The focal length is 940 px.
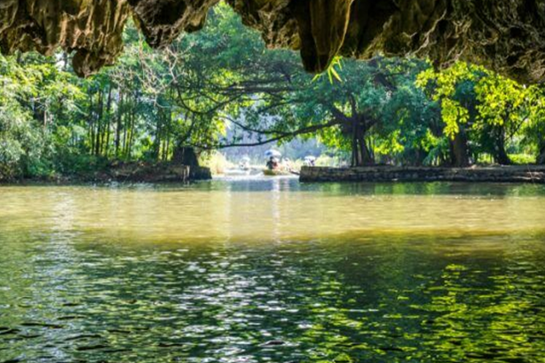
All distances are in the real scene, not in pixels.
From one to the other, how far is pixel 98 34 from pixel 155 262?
5355 millimetres

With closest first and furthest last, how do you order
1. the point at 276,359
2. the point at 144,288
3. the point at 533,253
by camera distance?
the point at 276,359, the point at 144,288, the point at 533,253

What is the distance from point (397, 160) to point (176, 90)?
18193 millimetres

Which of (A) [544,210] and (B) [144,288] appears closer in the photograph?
(B) [144,288]

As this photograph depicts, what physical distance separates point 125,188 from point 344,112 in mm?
21864

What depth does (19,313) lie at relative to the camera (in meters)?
11.5

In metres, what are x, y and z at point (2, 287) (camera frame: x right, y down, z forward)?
(-3.85, 1.51, 13.56)

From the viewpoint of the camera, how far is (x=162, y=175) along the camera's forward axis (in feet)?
177

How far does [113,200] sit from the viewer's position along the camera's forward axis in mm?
33809

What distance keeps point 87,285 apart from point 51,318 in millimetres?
2446

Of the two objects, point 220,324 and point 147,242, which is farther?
point 147,242

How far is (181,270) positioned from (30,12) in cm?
548

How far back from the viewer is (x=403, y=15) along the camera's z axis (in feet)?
37.0

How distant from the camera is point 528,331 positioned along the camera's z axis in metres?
10.4

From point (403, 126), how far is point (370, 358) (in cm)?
4601

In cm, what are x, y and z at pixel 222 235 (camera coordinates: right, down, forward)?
(-112, 120, 2115)

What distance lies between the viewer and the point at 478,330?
10462 millimetres

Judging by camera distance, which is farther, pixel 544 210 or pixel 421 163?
pixel 421 163

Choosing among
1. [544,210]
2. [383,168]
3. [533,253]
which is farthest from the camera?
[383,168]

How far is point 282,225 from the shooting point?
23695mm

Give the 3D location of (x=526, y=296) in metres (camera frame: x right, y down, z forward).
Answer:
(3.38, 1.52, 12.70)

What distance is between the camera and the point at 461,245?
1868cm

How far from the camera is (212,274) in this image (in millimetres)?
14908
